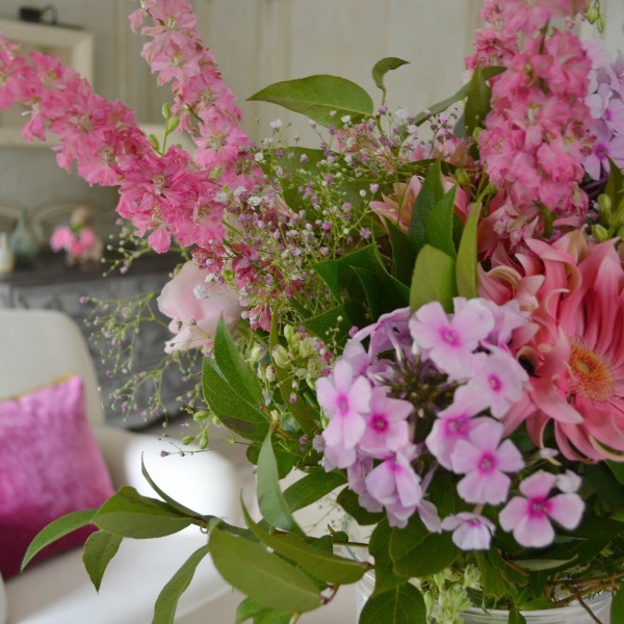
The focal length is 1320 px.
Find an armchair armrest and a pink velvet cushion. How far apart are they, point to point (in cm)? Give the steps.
Armchair armrest: pixel (172, 471), depth: about 294.9 cm
Pink velvet cushion: pixel (18, 467), depth: about 273.6 cm
Offset across the image: about 30.0 cm
Depth offset = 294.9 - 273.6 = 21.3 cm
Distance = sqrt(offset across the image^2 + depth offset^2) = sqrt(30.0^2 + 21.3^2) = 36.8 cm
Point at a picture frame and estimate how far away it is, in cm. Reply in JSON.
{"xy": [28, 42], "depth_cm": 470.9}
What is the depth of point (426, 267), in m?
1.447
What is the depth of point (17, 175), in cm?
482.2
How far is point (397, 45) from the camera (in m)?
5.019
